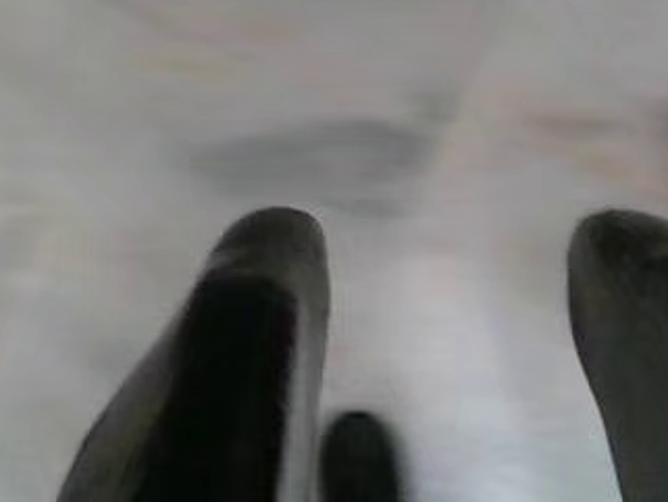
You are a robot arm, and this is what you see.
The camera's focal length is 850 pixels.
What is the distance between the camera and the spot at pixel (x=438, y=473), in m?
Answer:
About 0.645 m
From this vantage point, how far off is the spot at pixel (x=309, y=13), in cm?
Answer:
About 77.0 cm
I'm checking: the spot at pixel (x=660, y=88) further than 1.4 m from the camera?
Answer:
No
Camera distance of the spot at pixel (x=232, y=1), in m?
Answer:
About 0.773 m
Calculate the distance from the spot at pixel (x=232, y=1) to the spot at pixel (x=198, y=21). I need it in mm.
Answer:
About 37 mm
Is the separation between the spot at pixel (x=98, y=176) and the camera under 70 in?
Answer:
Yes
